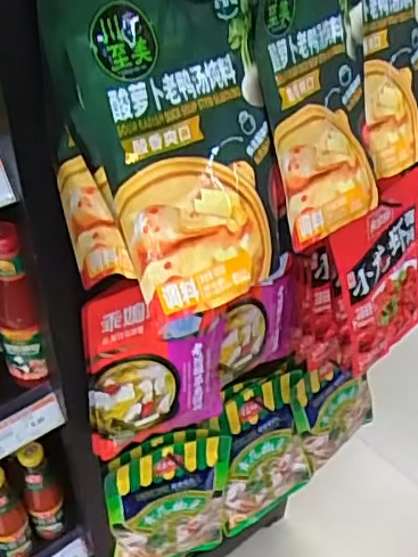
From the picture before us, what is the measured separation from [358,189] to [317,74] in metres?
0.117

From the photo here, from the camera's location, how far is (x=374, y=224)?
0.810 metres

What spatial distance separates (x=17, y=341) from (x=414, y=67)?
1.706ft

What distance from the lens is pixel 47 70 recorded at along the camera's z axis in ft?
1.558

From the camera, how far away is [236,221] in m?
0.538

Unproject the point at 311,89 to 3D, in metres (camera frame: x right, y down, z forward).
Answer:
(0.094, -0.171, 0.592)

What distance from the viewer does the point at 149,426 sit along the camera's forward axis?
2.494 feet

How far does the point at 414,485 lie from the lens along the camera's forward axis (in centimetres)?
152.0

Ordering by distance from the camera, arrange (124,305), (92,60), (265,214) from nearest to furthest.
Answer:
1. (92,60)
2. (265,214)
3. (124,305)

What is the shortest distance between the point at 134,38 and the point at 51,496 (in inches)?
24.66

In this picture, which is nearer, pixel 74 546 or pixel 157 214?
pixel 157 214

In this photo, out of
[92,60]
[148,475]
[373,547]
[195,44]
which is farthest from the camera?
[373,547]

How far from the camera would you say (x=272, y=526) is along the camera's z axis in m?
1.402

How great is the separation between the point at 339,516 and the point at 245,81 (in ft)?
3.988

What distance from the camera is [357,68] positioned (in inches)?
25.04

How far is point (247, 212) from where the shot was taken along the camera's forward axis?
1.776 feet

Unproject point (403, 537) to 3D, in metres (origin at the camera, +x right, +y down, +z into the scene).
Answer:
(0.445, 0.591, 1.425)

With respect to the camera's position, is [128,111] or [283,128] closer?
[128,111]

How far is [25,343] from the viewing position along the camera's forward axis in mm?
675

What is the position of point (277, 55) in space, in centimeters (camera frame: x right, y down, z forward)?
(5.8, -18.6, 54.7)

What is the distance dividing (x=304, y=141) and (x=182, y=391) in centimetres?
33.6

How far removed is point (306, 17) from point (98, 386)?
0.429 m

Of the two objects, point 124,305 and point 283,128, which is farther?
point 124,305
